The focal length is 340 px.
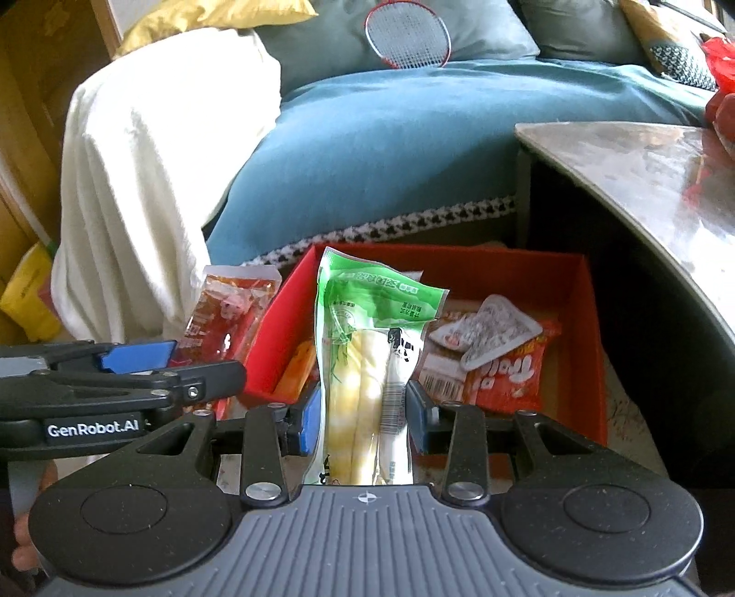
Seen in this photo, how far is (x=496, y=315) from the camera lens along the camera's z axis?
0.963ft

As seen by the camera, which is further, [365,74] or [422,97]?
[365,74]

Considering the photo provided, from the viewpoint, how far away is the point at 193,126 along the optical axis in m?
0.311

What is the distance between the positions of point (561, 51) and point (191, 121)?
1040mm

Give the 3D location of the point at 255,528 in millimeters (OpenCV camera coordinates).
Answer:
(-18, 36, 46)

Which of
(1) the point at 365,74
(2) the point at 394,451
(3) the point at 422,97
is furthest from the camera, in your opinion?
(1) the point at 365,74

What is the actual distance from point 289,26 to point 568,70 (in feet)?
2.084

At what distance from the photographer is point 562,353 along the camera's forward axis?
276 mm

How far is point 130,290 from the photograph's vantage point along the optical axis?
14.93 inches

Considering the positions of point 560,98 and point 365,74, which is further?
point 365,74

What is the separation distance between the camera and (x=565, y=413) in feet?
0.787

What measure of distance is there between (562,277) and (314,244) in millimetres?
257

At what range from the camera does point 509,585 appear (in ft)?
0.110

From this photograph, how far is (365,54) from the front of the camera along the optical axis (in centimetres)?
64.1

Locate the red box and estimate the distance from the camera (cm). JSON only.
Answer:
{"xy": [591, 330], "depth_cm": 21.9}

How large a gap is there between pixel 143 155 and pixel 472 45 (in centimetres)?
80.9

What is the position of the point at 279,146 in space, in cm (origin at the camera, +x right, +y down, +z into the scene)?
(-10.7, -20.3, 38.0)

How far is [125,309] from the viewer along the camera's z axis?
0.400m
